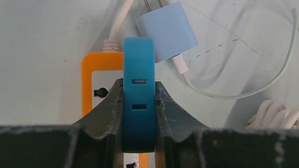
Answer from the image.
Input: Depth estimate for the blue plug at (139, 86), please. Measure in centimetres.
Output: 11.6 centimetres.
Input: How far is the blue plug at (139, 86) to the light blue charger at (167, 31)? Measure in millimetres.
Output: 77 millimetres.
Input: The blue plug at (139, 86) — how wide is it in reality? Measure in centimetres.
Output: 1.6 centimetres.
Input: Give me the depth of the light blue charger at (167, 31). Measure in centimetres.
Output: 18.0 centimetres.
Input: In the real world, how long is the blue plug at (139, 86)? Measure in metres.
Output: 0.060 metres.
